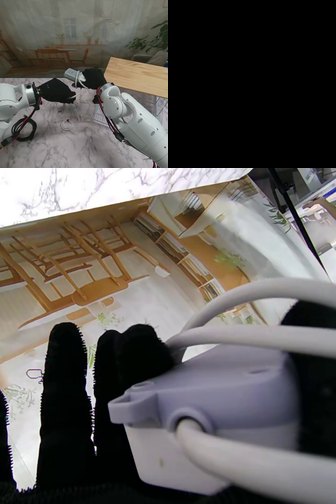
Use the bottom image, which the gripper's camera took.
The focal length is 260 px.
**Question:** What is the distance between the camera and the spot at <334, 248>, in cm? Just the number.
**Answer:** 262.4

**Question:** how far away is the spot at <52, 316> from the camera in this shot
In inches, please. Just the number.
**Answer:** 23.2

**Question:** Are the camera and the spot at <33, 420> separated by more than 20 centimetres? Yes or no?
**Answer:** Yes

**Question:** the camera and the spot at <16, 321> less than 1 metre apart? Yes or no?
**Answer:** Yes

